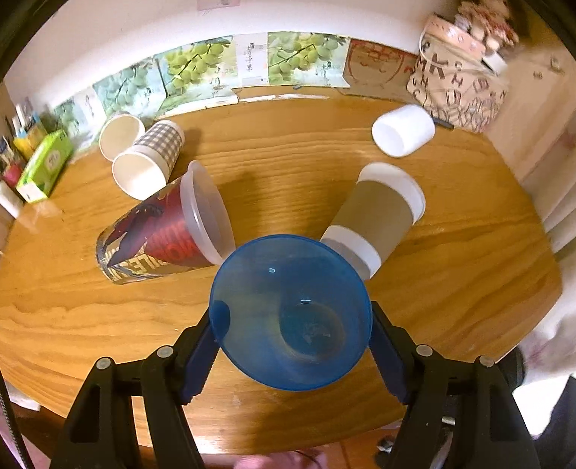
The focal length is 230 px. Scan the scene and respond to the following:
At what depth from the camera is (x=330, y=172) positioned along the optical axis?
0.27 meters

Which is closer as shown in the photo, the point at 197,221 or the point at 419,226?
the point at 197,221

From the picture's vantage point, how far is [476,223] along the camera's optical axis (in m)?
0.24

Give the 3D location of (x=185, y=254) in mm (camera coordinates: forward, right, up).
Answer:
(145, -69, -13)

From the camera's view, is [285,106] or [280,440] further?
[285,106]

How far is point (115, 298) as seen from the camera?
7.23 inches

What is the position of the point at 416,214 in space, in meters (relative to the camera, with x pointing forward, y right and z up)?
(0.176, 0.110, 0.018)

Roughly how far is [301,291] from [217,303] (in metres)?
0.04

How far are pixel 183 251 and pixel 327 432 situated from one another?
182 millimetres

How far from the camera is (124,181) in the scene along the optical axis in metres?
0.21

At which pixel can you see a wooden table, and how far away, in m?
(462, 279), 0.204 m

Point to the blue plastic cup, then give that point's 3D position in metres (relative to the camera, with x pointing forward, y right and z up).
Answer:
(292, 313), at (0.090, 0.002, -0.032)

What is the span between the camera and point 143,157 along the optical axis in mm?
192

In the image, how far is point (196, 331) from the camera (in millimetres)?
83

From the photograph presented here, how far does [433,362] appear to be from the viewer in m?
0.06

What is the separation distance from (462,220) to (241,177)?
0.939 ft

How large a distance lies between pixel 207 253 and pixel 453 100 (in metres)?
0.48

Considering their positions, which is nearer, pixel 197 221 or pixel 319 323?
pixel 319 323

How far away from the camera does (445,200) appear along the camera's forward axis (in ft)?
0.84

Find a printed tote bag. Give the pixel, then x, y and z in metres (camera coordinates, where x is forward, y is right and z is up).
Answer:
(458, 90), at (0.282, 0.314, 0.274)
